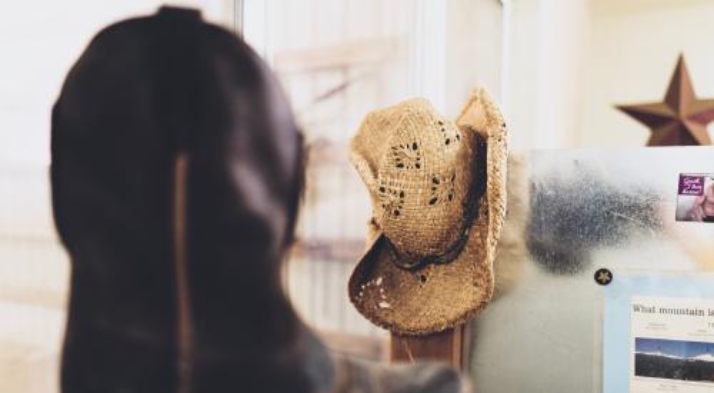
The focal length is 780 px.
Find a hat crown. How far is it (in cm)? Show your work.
Location: (416, 175)
Edge pixels: (400, 103), (433, 253)
Span in the image = √((433 - 400)² + (253 - 103)²) = 154 px
True span ≈ 19.4 cm
Depth = focal length · true span / span in the image = 780 · 19.4 / 154 = 98.3 cm
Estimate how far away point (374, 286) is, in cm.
108.5
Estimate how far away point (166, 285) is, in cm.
57.6
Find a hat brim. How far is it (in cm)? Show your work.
Location: (424, 286)
Edge pixels: (353, 303), (491, 270)
Span in the image = √((491 - 353)² + (303 - 270)²) = 142 px
True span ≈ 19.2 cm
Depth = focal length · true span / span in the image = 780 · 19.2 / 142 = 105.5 cm
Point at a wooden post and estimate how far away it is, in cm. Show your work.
Location: (433, 347)
Edge pixels: (390, 347), (467, 346)
Span in the image = √((467 - 390)² + (347 - 346)²) = 77 px
True span ≈ 10.6 cm
Depth = focal length · true span / span in the image = 780 · 10.6 / 77 = 107.4 cm
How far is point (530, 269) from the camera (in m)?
1.154
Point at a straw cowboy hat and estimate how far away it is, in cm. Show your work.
Location: (429, 212)
Edge pixels: (414, 332), (431, 106)
Span in the image = √((431 - 414)² + (332 - 106)²) = 227 px
True span ≈ 29.5 cm
Depth = focal length · true span / span in the image = 780 · 29.5 / 227 = 101.4 cm
